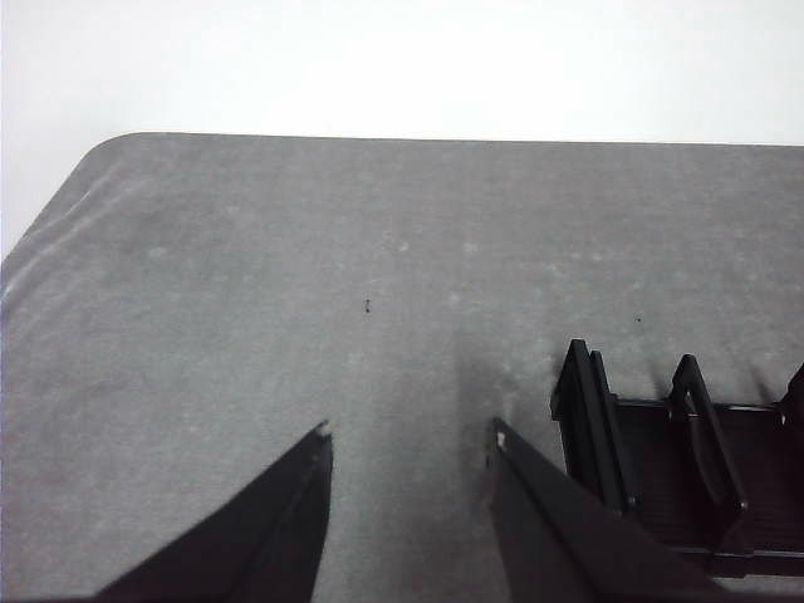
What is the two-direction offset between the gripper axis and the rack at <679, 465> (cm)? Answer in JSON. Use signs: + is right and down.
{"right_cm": 18.4, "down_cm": 17.5}
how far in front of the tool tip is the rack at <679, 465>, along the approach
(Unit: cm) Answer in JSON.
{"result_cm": 22.8}
